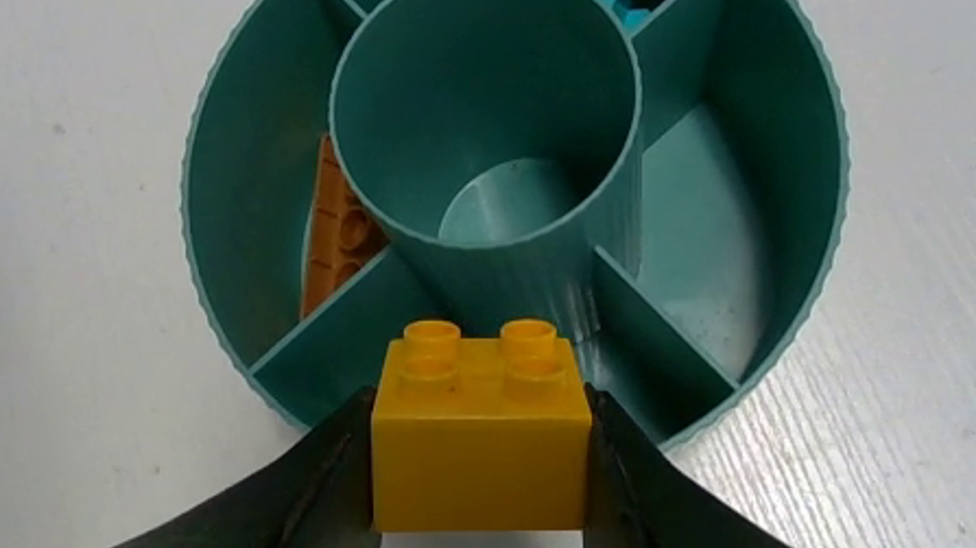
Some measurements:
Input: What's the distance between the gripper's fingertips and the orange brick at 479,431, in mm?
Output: 28
